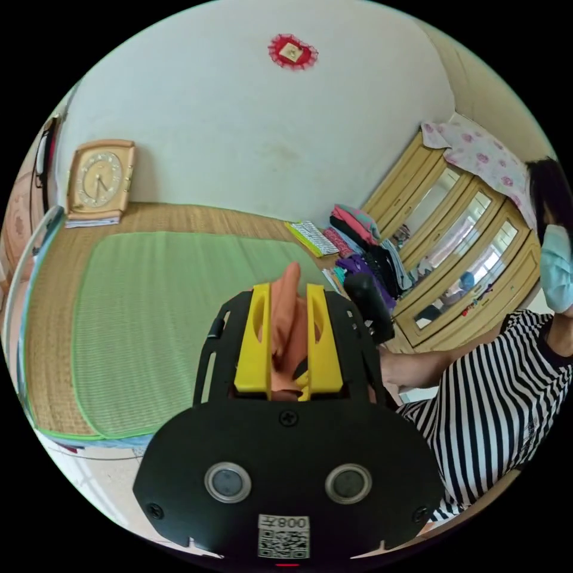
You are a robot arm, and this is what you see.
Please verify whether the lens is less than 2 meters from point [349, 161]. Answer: Yes.
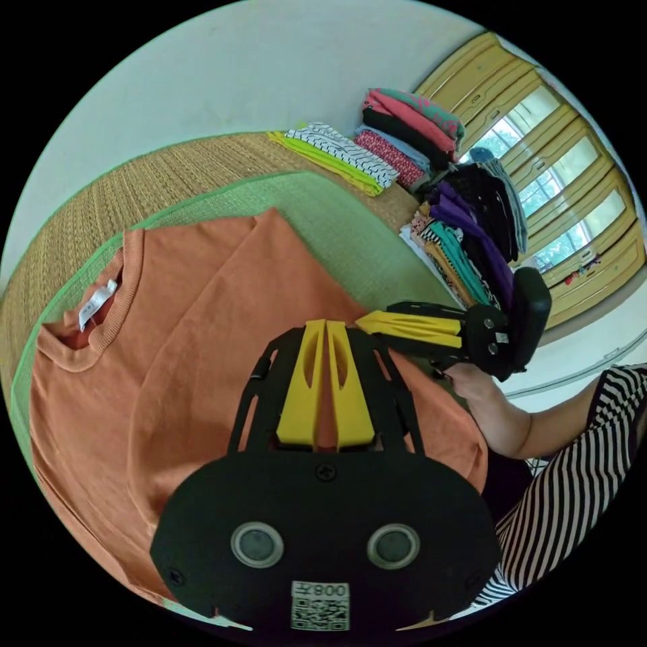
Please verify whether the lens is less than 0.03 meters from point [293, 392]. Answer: No.
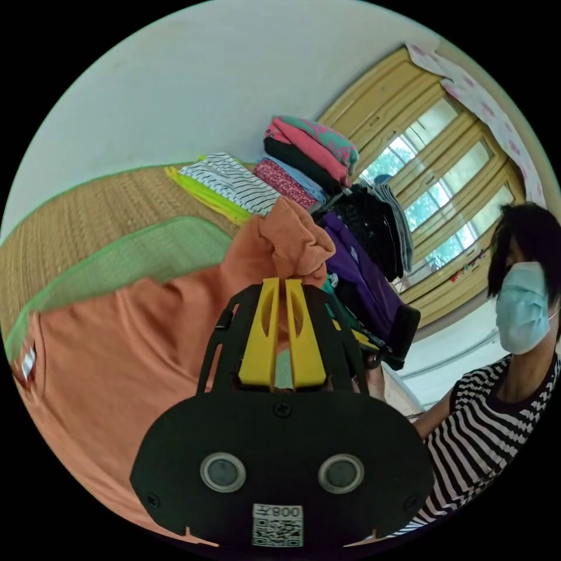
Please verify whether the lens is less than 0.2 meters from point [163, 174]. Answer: No.
